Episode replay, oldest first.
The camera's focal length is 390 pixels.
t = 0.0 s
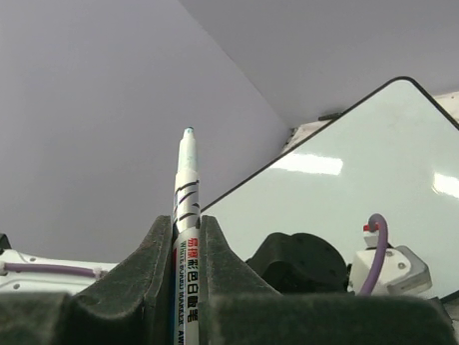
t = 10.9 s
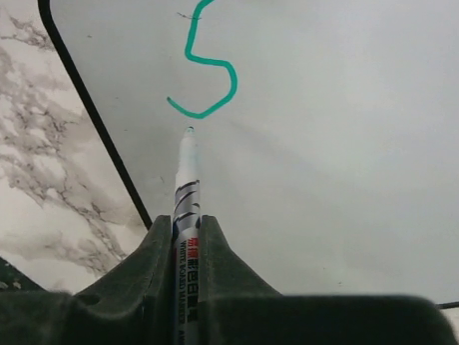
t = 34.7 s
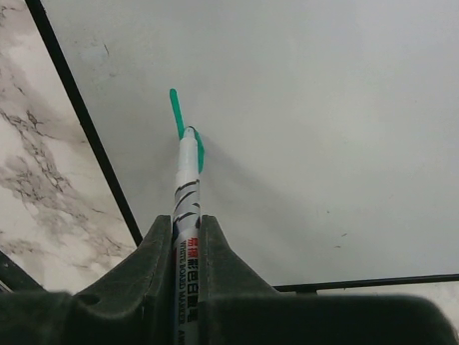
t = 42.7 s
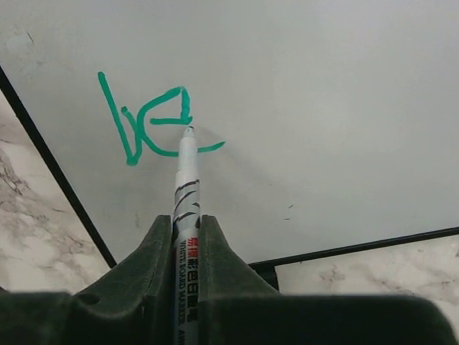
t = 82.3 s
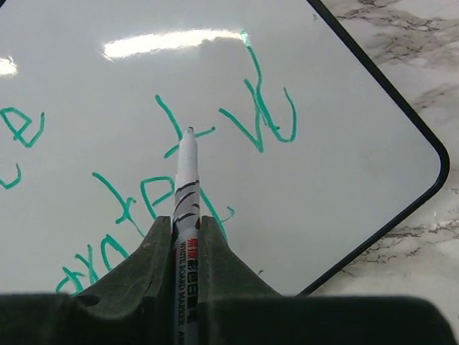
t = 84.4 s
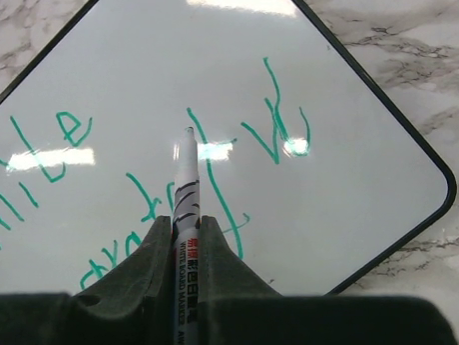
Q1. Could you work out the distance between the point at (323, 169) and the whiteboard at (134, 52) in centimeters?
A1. 17.0 cm.

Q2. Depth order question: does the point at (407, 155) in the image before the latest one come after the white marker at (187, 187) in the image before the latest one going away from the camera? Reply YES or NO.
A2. YES.

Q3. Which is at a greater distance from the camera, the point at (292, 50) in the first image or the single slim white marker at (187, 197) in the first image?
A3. The point at (292, 50) in the first image.

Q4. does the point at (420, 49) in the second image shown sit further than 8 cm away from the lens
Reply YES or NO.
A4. YES.

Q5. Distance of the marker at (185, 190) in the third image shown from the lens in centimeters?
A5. 14.7 cm.

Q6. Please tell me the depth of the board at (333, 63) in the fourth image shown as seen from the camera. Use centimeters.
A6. 17.7 cm.

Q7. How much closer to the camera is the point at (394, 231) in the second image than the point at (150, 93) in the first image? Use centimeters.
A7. 63.9 cm.

